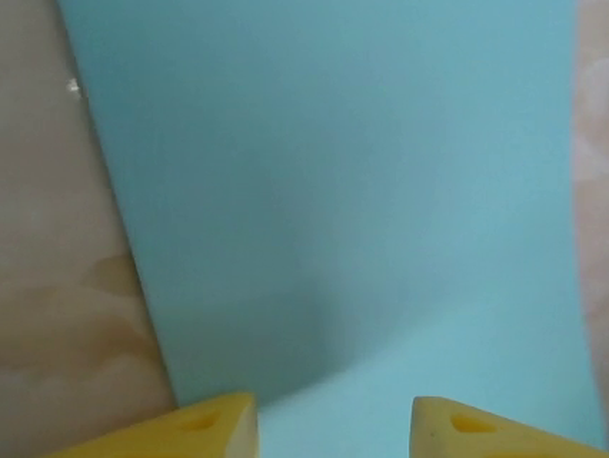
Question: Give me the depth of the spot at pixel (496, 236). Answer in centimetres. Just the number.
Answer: 12.0

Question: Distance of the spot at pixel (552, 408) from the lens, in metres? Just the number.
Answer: 0.151

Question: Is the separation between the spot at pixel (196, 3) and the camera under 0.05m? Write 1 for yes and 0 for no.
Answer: 0

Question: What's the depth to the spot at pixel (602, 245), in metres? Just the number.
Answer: 0.143

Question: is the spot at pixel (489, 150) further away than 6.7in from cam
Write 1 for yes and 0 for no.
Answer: 0

